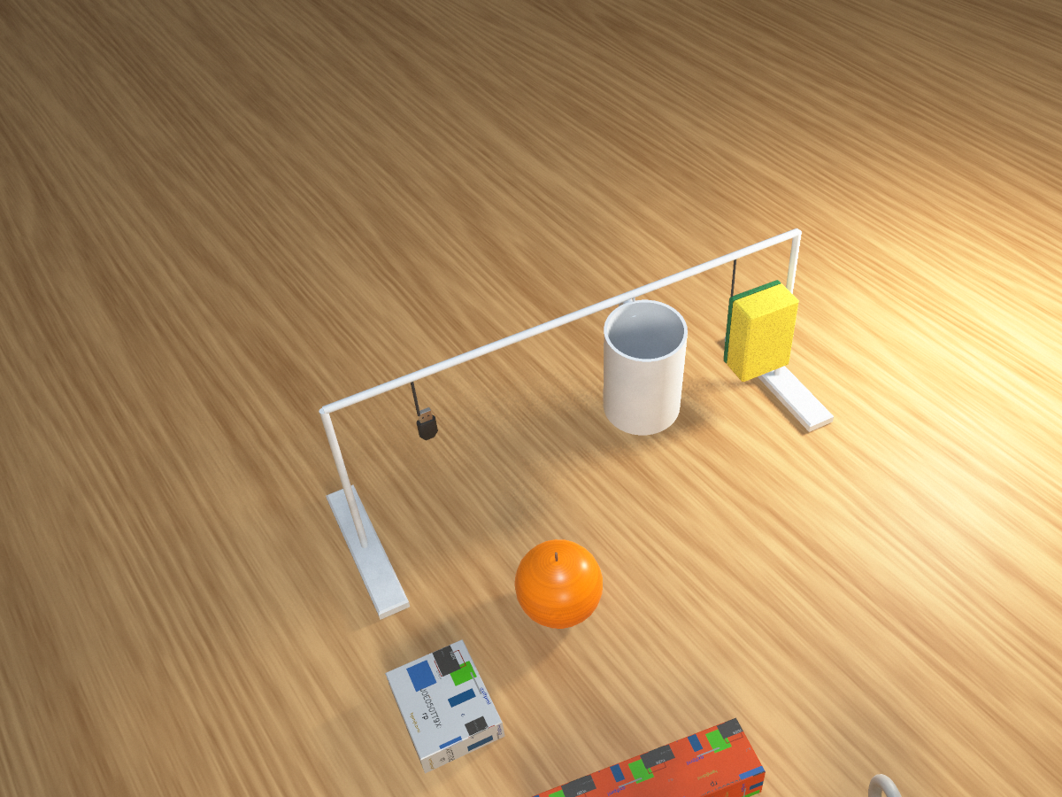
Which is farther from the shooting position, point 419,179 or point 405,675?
point 419,179

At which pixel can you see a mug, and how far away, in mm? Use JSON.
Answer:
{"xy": [643, 382], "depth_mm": 942}

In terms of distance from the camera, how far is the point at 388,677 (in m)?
0.902

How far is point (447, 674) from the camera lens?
90.1cm

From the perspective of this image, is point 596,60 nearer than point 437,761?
No

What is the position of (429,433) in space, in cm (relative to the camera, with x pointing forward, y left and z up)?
(95.6, 9.3, -3.2)

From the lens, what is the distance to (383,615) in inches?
38.17

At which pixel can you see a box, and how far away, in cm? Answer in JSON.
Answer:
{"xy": [444, 706], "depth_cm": 88.0}

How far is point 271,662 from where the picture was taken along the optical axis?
0.951 metres

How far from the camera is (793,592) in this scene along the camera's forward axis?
964 millimetres

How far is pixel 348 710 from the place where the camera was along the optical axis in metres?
0.913

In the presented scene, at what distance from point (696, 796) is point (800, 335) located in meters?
0.578

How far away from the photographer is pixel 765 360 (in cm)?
105.5

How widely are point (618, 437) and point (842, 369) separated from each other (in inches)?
10.51

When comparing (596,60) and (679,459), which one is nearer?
(679,459)

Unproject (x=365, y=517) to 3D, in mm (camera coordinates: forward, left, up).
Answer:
(1044, 165, -119)

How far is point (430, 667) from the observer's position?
0.906 meters

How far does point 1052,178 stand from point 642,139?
547mm

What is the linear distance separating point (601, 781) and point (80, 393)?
0.765m
